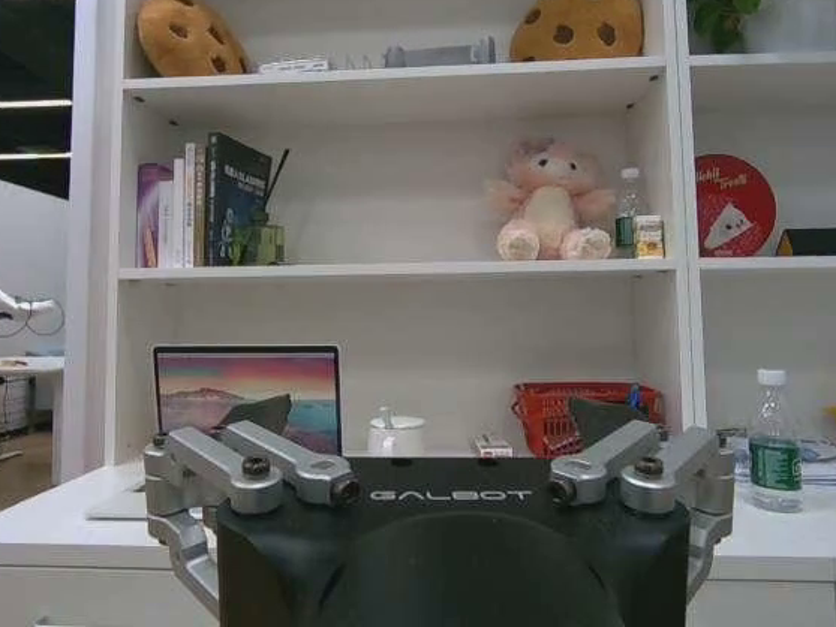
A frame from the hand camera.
From one end to the other, the bottle at <773, 454> is roughly 17.8 cm.
The bottle at <773, 454> lies at roughly 74.3 cm from the camera.
